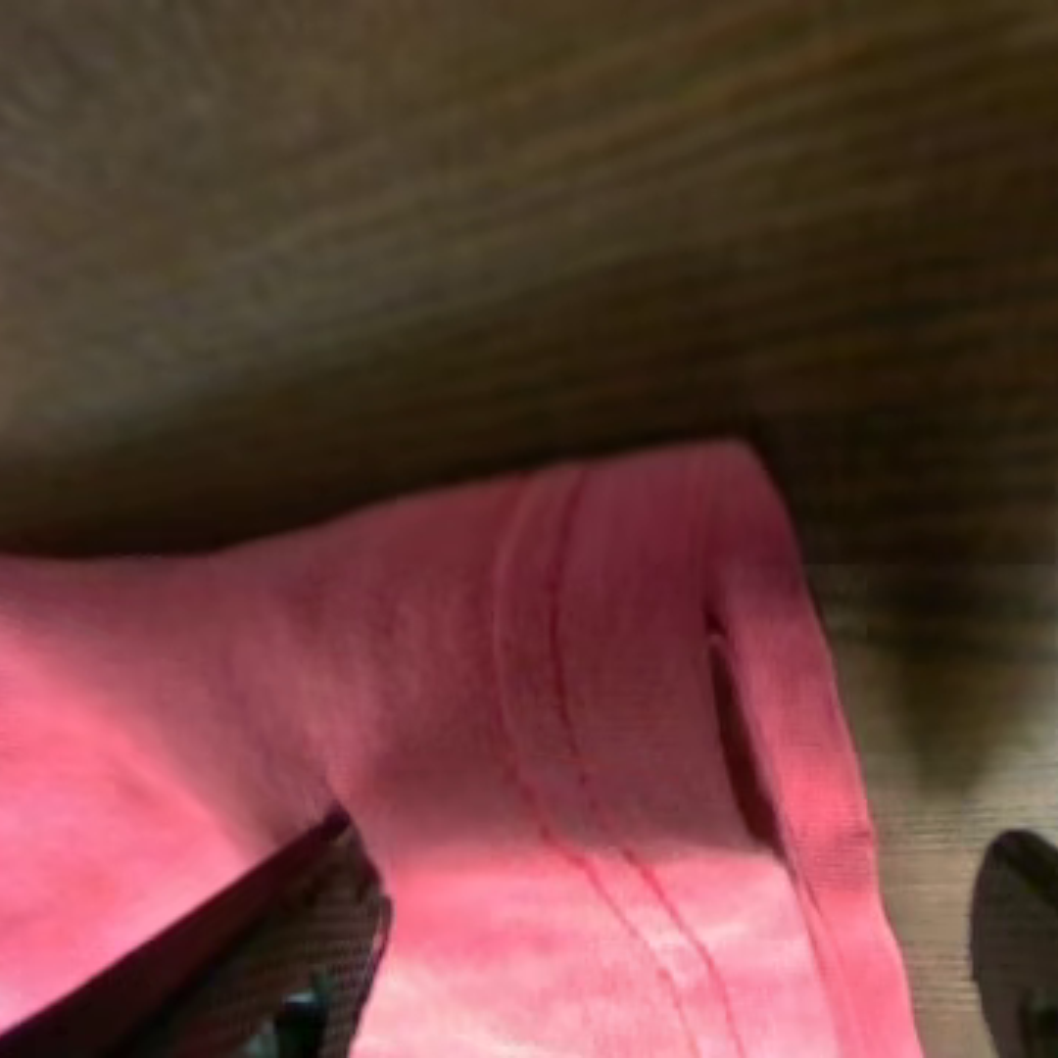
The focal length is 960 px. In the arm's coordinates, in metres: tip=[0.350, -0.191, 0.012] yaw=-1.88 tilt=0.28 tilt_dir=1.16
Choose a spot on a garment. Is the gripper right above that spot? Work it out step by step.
Garment: pixel (48, 736)
Spot straight below the gripper: (678, 851)
Gap right in the image ~ -0.081 m
Gap up in the image ~ -0.001 m
Image right, in the arm's axes = (cos(yaw), sin(yaw)) = (cos(-1.88), sin(-1.88)) = (-0.304, -0.953)
Image up, in the arm's axes = (-sin(yaw), cos(yaw)) = (0.953, -0.304)
Move = gap right * image right + gap up * image up = -0.081 * (-0.304, -0.953) + (-0.001) * (0.953, -0.304) = (0.024, 0.077) m
Goal = tip + move = (0.350, -0.191) + (0.024, 0.077) = (0.374, -0.114) m
Distance to move = sqrt(0.024**2 + 0.077**2) = 0.081 m
Lined up (within 0.02 m)? 0.081 >= 0.02, so no
